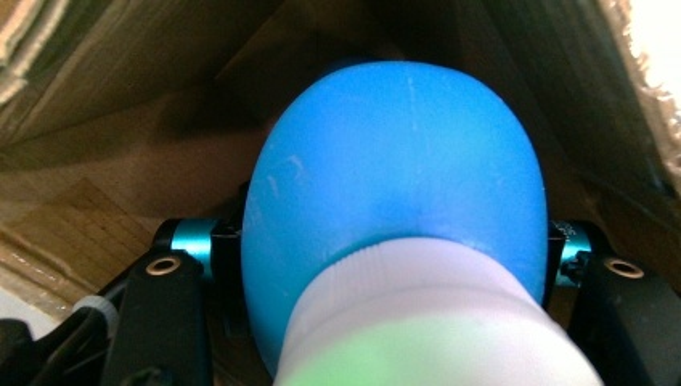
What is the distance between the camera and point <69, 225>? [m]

~0.068 m.

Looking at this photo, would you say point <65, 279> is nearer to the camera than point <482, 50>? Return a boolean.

True

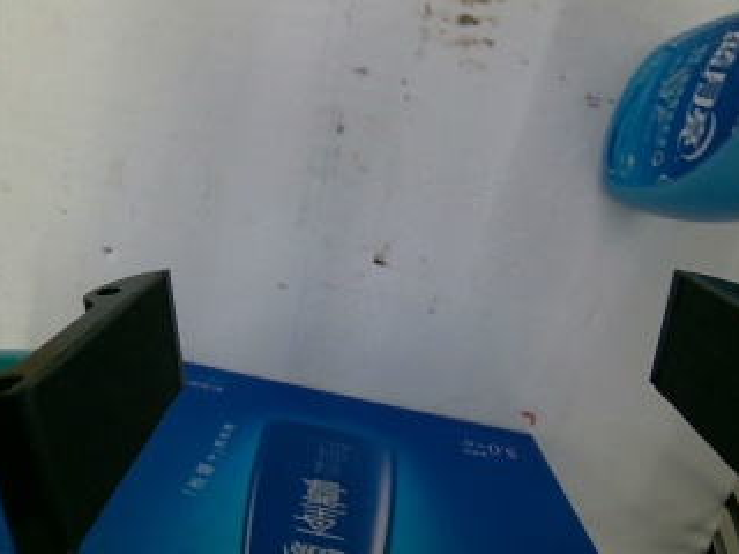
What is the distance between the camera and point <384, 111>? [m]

~0.269 m.

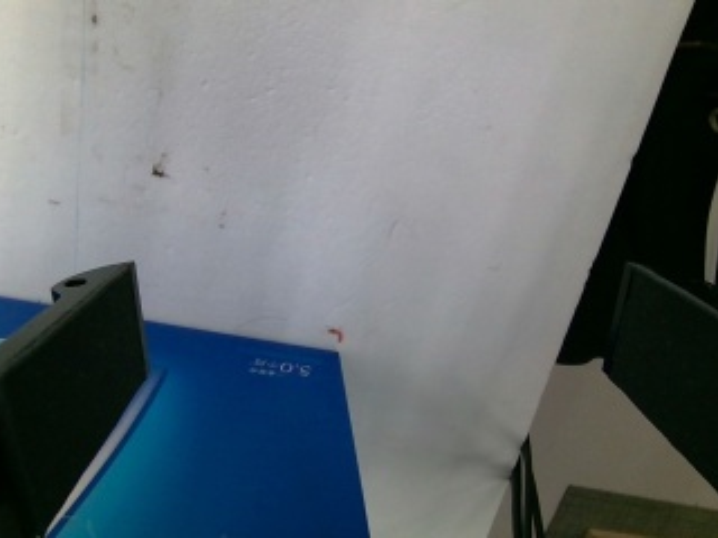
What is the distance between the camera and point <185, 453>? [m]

~0.182 m.

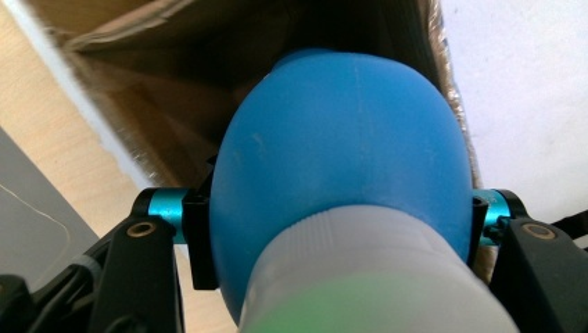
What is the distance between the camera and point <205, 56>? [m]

~0.219 m.

